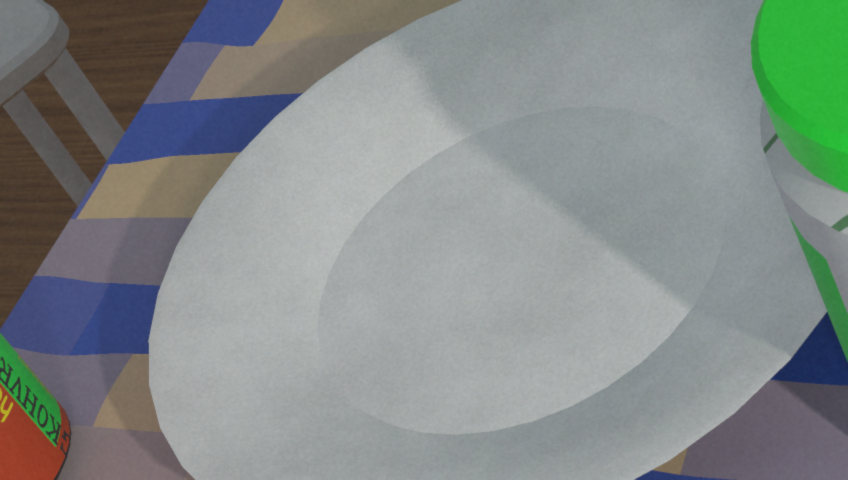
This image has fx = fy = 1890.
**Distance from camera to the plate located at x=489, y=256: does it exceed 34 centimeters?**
Yes.

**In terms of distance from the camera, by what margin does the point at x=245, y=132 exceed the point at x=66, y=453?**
I'd say 7.7 centimeters.

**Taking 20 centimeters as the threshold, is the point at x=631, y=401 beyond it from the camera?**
Yes.

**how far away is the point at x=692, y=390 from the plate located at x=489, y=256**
Roughly 8.8 centimeters in a straight line.

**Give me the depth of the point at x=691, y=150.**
The point at x=691, y=150 sits about 48.1 centimeters away.

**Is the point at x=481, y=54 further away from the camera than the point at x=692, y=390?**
Yes.

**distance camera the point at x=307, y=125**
Somewhere near 53.7 centimeters.

